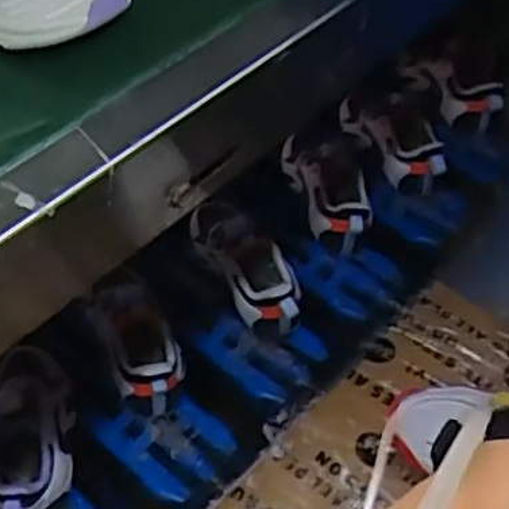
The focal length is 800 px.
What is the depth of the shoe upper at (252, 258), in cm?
81.8
